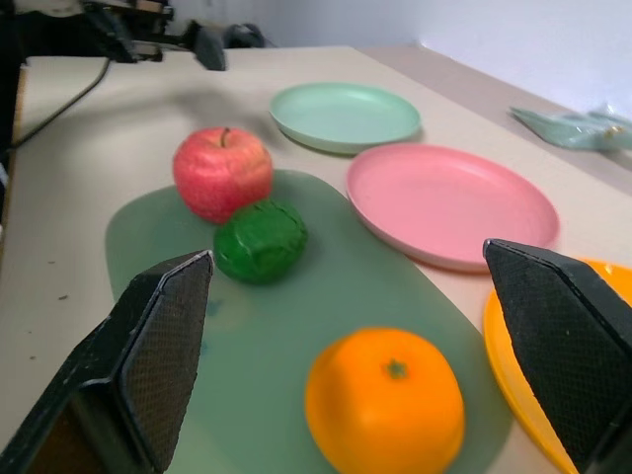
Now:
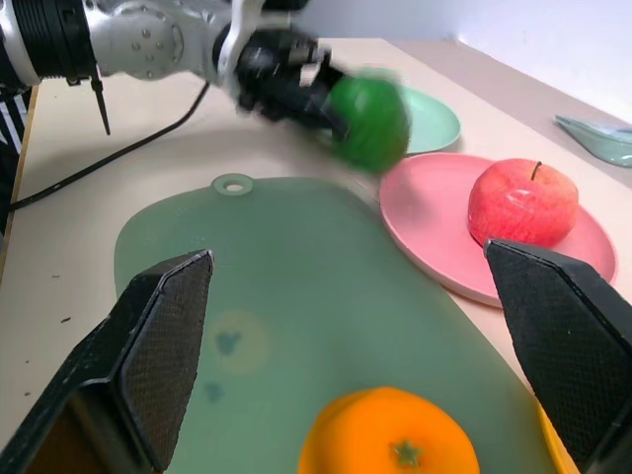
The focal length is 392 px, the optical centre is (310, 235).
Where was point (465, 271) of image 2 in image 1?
[426, 241]
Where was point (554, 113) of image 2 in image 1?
[508, 105]
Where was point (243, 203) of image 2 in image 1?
hidden
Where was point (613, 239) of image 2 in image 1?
[559, 210]
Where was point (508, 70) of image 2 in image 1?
[467, 69]
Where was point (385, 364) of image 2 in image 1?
[356, 321]
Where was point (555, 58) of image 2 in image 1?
[507, 56]
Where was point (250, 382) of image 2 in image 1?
[235, 341]
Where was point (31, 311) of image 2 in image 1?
[30, 293]
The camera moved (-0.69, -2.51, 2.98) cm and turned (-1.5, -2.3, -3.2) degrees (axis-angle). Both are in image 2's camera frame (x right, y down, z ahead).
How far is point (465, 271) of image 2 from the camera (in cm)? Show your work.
Match in image 1: (426, 241)
Lens distortion: small
Corrected for the turn = (426, 241) rotated by (1.5, 2.3, 3.2) degrees = (443, 238)
Parallax in y = 238 - 271 = -33 px
Pixels from centre = 238 - 235 = 3 px
Depth = (focal length × move down - pixels from centre × move ahead) / parallax = (392 × (-2.51) - 3 × 2.98) / (-33) = (-983.92 - 8.94) / (-33) = -992.86 / (-33) = 30.1 cm
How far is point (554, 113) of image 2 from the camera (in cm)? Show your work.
Match in image 1: (508, 105)
Lens distortion: small
Corrected for the turn = (508, 105) rotated by (1.5, 2.3, 3.2) degrees = (538, 103)
Parallax in x = 538 - 554 = -16 px
Pixels from centre = 538 - 310 = 228 px
Depth = (focal length × move right - pixels from centre × move ahead) / parallax = (392 × (-0.69) - 228 × 2.98) / (-16) = (-270.48 - 679.44) / (-16) = -949.92 / (-16) = 59.4 cm
